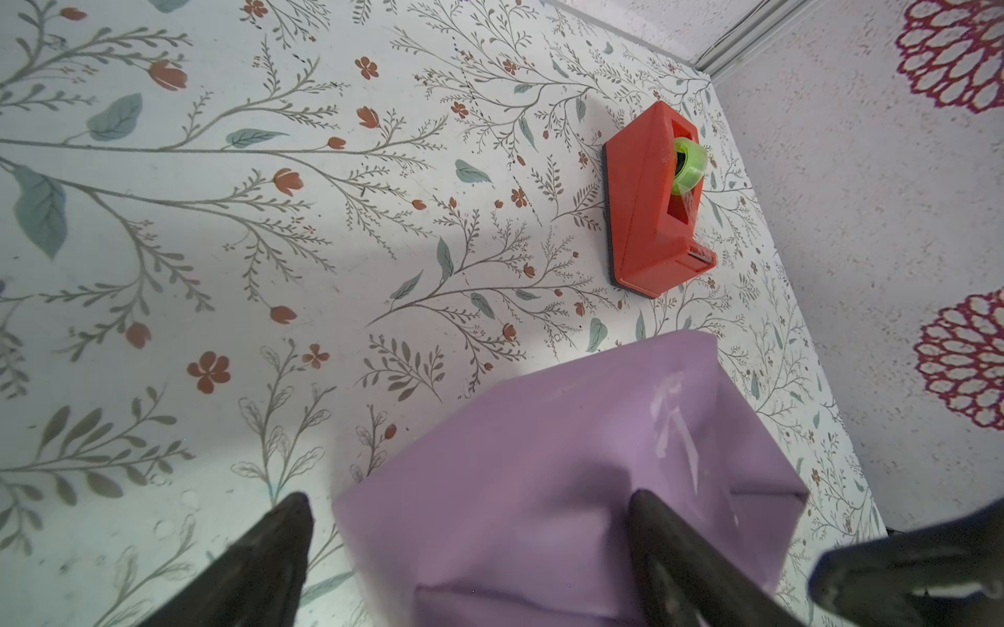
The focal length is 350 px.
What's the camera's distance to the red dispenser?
29.7 centimetres.

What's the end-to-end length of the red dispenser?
15.9 centimetres.

